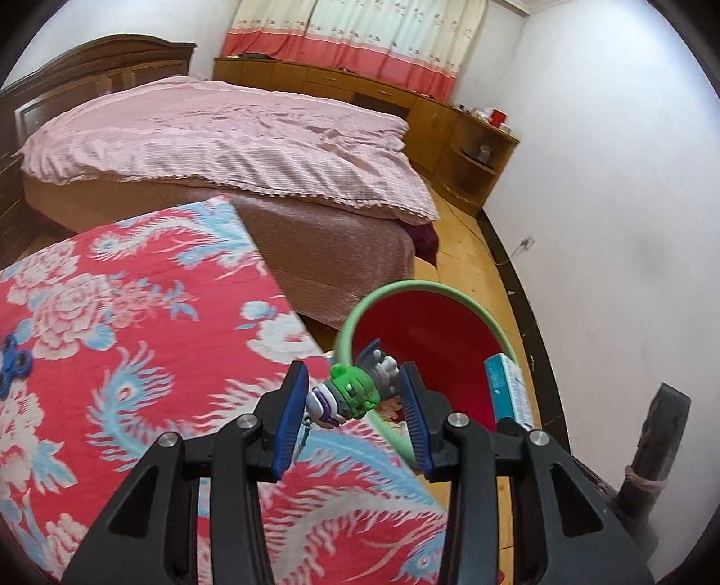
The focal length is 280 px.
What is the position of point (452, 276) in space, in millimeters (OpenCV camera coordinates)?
(514, -118, 1423)

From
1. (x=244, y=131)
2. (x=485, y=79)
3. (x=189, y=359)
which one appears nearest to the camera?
(x=189, y=359)

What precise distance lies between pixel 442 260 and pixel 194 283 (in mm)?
1432

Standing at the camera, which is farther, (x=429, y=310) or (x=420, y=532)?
(x=429, y=310)

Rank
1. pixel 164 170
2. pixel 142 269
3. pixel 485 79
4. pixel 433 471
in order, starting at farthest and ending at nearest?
pixel 485 79 > pixel 164 170 > pixel 142 269 > pixel 433 471

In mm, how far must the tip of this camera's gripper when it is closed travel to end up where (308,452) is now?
89

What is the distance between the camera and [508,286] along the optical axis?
1.492 meters

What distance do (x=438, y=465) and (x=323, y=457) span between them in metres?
0.131

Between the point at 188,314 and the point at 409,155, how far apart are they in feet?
9.148

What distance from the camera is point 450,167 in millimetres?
2219

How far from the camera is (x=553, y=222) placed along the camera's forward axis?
3.877 ft

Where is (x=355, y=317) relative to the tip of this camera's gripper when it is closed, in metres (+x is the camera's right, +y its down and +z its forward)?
(-0.001, -0.014, 0.171)

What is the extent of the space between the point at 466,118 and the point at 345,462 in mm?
2625

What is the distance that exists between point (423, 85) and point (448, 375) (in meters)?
3.071

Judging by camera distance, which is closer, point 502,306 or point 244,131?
point 244,131

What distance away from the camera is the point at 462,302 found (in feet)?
1.205

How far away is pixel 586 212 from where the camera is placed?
93.5cm

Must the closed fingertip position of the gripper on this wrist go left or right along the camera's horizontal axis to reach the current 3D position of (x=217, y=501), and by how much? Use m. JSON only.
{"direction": "left", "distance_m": 0.033}

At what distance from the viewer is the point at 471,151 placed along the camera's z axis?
2061 millimetres

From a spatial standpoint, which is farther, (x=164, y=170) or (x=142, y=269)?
(x=164, y=170)

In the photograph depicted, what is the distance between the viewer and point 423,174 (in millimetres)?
2489

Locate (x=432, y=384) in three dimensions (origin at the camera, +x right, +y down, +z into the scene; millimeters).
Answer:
(130, 149, 447)

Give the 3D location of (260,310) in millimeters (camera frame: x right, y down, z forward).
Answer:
(-88, 12, 243)

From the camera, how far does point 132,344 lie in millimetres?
176

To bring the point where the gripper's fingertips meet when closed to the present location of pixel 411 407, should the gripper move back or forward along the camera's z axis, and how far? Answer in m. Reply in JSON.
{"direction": "back", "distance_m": 0.033}

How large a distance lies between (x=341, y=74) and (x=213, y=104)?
1694 mm

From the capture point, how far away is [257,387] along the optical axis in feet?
0.633
